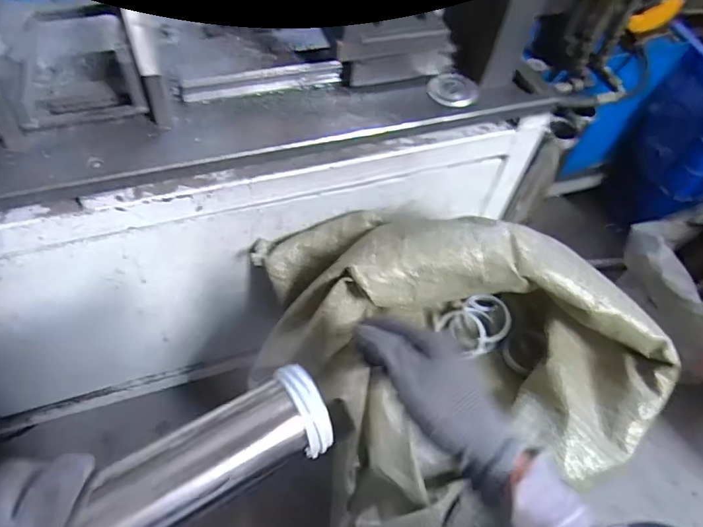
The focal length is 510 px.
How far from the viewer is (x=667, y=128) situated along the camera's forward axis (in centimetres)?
101.8

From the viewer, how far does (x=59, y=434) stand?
2.730 feet

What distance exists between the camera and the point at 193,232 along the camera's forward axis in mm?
541

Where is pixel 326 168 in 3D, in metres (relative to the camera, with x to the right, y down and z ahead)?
(-0.027, -0.101, 0.542)

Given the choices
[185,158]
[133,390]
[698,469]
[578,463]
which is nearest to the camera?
[185,158]

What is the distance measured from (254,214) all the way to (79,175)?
175mm

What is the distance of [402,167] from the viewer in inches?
23.29

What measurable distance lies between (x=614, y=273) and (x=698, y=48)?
436mm

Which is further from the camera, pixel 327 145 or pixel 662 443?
pixel 662 443

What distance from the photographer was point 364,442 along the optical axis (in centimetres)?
55.3

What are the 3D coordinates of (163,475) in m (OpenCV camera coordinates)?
(-0.114, 0.128, 0.307)

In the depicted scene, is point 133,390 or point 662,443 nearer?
point 133,390

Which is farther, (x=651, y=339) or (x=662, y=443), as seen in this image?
(x=662, y=443)

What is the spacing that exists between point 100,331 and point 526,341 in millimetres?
551

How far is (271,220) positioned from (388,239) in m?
0.135

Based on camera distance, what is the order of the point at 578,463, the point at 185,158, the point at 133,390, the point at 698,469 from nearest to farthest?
the point at 185,158, the point at 578,463, the point at 133,390, the point at 698,469

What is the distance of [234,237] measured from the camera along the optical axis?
57.1 centimetres

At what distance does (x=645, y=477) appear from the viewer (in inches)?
34.50

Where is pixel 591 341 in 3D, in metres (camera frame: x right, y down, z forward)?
(0.284, 0.093, 0.612)

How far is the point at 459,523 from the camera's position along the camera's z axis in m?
0.528

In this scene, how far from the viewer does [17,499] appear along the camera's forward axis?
256 millimetres

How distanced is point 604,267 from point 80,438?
1.014m

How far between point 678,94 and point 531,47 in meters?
0.327
